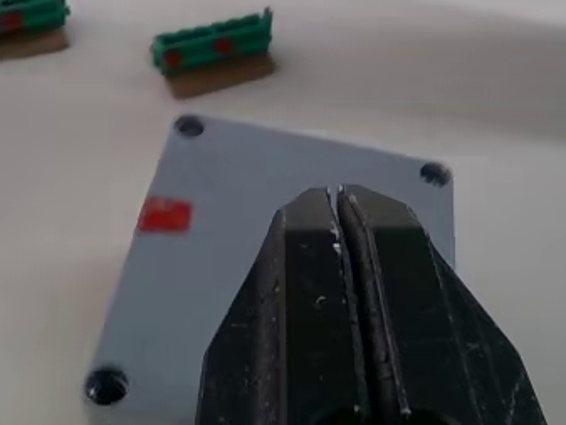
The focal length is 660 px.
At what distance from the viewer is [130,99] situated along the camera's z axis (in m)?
0.247

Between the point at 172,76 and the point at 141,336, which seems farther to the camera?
the point at 172,76

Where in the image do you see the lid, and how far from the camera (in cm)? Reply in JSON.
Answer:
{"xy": [222, 241], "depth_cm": 14.9}

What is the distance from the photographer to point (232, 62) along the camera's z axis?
262mm

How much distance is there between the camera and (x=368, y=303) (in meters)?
0.069

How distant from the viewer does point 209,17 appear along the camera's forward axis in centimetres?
27.8

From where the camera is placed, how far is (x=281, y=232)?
0.077 metres

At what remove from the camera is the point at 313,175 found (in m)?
0.163

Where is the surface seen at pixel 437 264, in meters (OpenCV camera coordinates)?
(0.017, 0.006, 0.073)

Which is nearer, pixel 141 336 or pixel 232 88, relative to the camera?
pixel 141 336

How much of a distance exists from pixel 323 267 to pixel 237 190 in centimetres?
8.8

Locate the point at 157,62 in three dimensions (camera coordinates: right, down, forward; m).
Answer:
(-0.048, -0.057, 0.247)

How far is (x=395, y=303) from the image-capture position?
0.067 meters

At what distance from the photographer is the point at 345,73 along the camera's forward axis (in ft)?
0.897

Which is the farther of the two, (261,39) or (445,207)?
(261,39)

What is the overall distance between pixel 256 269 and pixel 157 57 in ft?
0.606

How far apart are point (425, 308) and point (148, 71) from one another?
21.0 centimetres

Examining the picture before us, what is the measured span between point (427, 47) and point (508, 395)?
24.9cm
